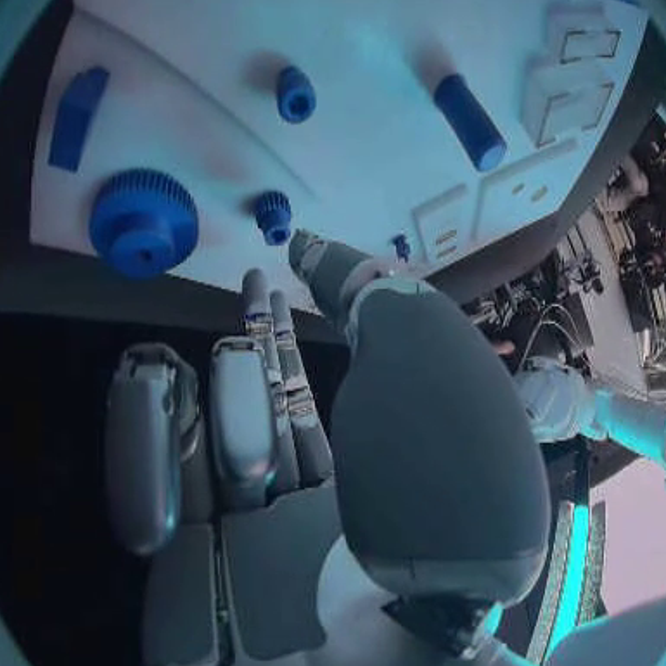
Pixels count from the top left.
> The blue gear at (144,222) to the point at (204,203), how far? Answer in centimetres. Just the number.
3.6
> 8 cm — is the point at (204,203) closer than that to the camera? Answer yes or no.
no
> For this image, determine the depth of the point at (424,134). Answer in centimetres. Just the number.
10.6
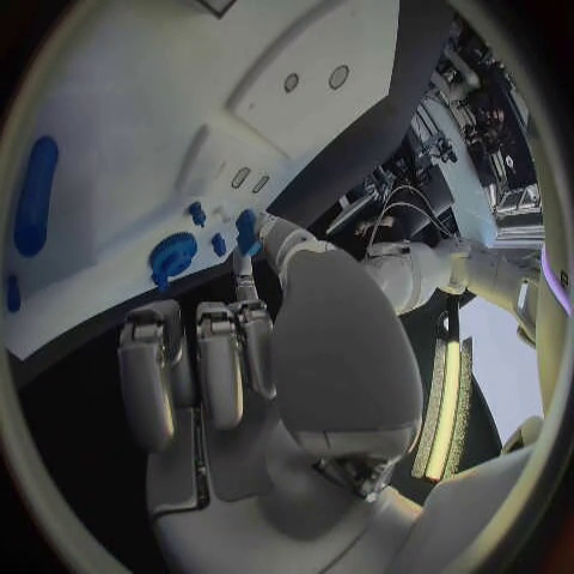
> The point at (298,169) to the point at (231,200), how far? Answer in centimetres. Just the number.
10.4
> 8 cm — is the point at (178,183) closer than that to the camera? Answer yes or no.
no
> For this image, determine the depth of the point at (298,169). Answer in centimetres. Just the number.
21.0
